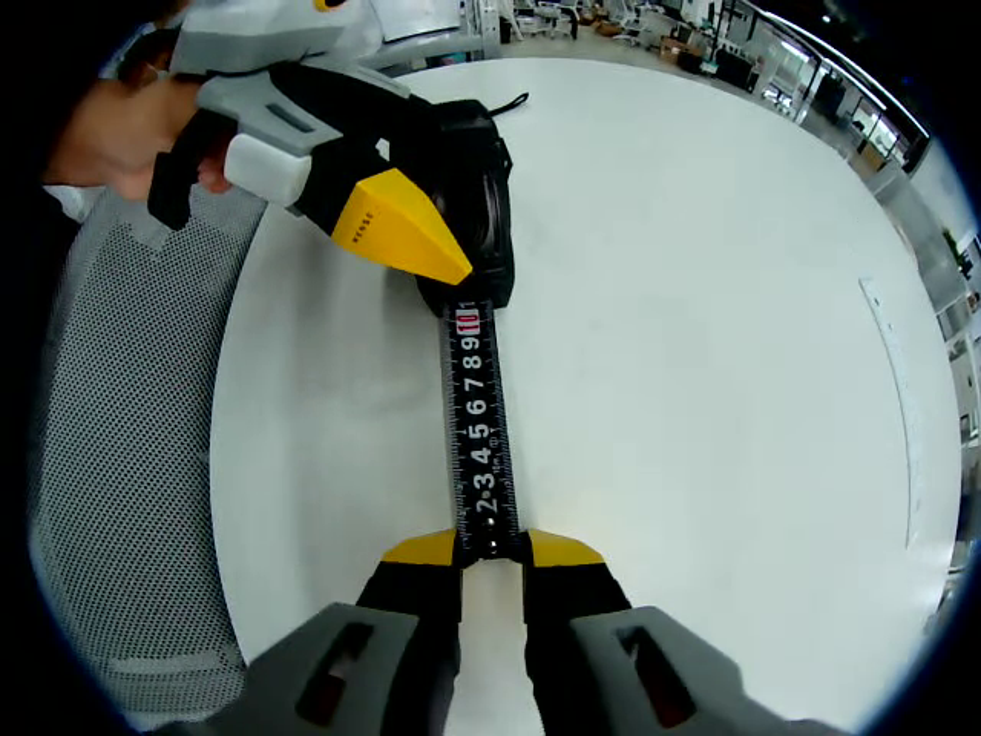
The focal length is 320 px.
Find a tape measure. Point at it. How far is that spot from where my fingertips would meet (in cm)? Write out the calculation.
Where the fingertips would meet: at (504, 527), depth ~ 12.5 cm
Tape measure: at (488, 529), depth ~ 11.2 cm
Ahead = object depth - fingertip depth = 11.2 - 12.5 = -1.3 cm
Right of the fingertips ~ -0.7 cm
Down from the fingertips ~ -0.6 cm
Straight-line distance = sqrt(ahead**2 + right**2 + down**2) = sqrt((-1.3)**2 + (-0.7)**2 + (-0.6)**2) = 1.6 cm
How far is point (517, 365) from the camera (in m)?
0.15
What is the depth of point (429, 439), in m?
0.14
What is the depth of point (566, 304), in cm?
15.9
